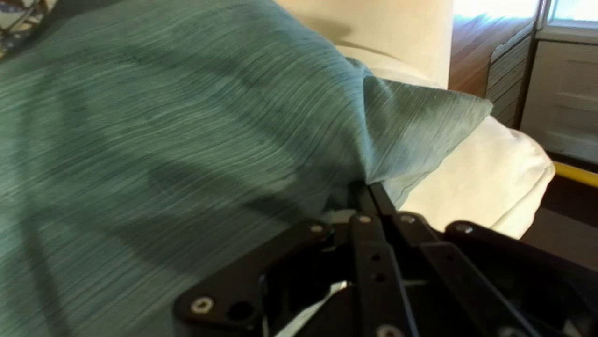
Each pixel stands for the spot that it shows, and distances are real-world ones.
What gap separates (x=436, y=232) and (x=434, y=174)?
0.27 meters

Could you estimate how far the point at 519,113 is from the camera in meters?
3.05

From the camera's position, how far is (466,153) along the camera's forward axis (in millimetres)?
395

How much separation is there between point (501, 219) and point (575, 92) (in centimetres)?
315.3

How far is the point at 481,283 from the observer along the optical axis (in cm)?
8.6

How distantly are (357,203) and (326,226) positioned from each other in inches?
1.17

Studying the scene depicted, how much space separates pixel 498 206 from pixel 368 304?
0.36 metres

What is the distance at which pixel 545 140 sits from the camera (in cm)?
311.1

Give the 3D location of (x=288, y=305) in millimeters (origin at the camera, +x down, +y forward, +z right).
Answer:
(44, 110, -4)

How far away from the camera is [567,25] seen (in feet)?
8.65

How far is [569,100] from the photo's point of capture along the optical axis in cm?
280.3

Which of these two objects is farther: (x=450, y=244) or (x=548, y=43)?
(x=548, y=43)

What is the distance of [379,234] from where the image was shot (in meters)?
0.12

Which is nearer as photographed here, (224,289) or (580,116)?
(224,289)

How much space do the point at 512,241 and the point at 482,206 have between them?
0.937 feet

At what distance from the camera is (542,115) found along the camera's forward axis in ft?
9.86

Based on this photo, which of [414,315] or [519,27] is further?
[519,27]

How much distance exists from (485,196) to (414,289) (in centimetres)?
32.8

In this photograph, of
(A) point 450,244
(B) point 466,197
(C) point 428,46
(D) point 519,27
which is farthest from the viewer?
(D) point 519,27

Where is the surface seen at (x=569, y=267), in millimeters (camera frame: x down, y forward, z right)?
(28, 99, 78)

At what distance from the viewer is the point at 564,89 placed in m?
2.78

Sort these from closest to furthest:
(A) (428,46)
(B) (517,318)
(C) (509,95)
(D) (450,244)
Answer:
(B) (517,318) < (D) (450,244) < (A) (428,46) < (C) (509,95)

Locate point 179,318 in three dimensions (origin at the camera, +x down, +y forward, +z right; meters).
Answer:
(0.035, 0.080, -0.028)
